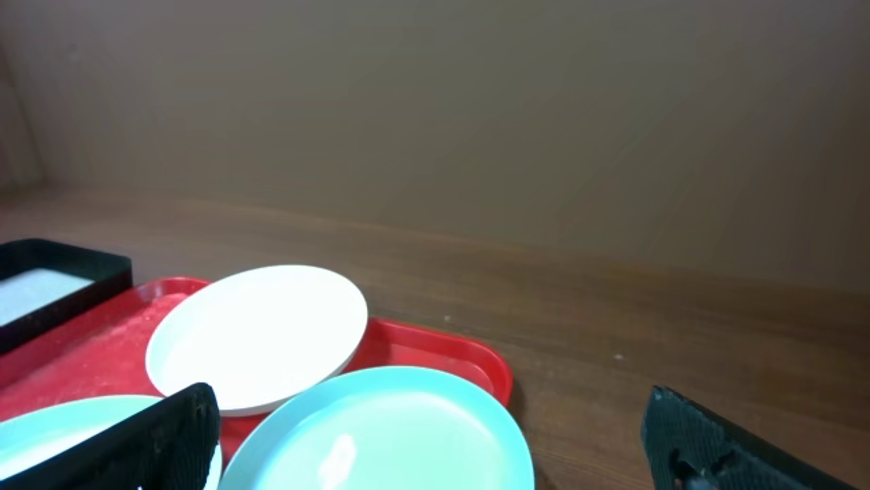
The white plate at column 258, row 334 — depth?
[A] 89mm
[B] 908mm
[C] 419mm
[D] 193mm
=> [C]
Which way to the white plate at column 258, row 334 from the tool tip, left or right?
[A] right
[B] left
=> [B]
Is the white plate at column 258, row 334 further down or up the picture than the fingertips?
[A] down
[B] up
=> [B]
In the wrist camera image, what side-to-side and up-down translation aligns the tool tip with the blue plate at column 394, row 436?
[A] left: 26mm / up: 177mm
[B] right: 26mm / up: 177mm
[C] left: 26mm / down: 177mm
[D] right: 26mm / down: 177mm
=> [C]
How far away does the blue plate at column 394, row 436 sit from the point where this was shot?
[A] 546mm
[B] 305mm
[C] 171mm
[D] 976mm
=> [B]
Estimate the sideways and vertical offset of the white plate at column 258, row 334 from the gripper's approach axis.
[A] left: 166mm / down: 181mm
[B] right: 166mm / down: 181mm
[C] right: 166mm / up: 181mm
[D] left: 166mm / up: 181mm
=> [A]
